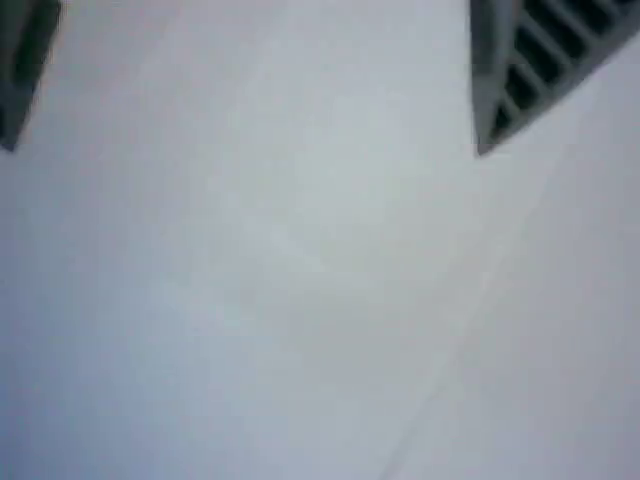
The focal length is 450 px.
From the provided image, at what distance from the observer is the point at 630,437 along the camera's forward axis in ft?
0.59

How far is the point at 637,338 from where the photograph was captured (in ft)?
0.60
